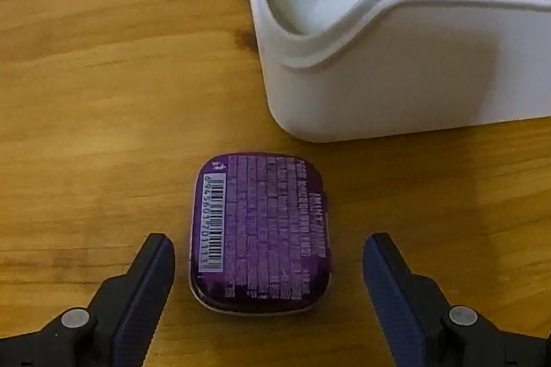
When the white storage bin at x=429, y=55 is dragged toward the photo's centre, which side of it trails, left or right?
right
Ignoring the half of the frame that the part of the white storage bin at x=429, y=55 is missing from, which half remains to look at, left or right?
right
